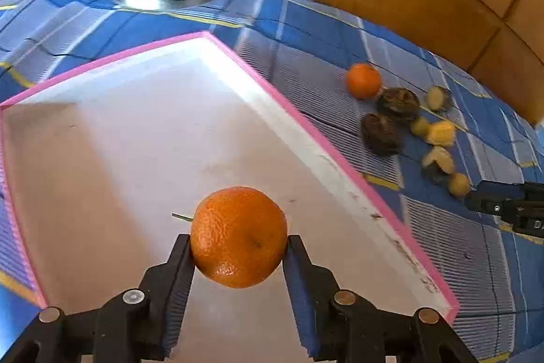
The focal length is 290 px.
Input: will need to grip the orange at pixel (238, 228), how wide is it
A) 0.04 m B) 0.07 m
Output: A) 0.04 m
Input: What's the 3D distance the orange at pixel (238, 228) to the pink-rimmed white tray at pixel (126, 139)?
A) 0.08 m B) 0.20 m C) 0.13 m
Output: C) 0.13 m
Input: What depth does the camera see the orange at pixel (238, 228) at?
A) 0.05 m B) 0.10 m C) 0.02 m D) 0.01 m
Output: B) 0.10 m
